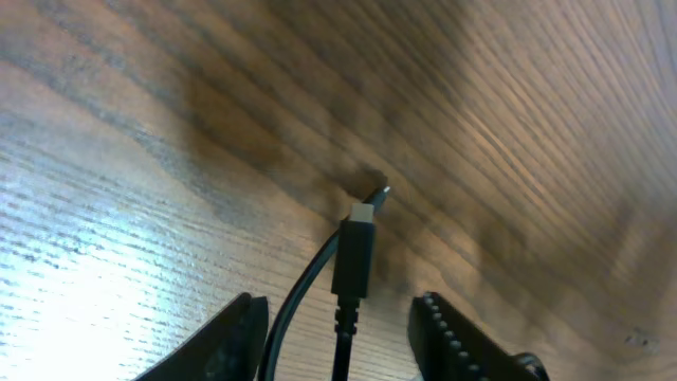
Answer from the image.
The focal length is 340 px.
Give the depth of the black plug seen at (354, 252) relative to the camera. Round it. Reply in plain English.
Looks like 10 cm.

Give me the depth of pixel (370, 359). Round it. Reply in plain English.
About 19 cm from the camera.

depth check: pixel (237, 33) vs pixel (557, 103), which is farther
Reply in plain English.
Pixel (557, 103) sits farther back.

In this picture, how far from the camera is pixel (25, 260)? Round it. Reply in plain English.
It's roughly 11 cm from the lens.

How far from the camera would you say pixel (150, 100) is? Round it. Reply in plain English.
About 11 cm from the camera.

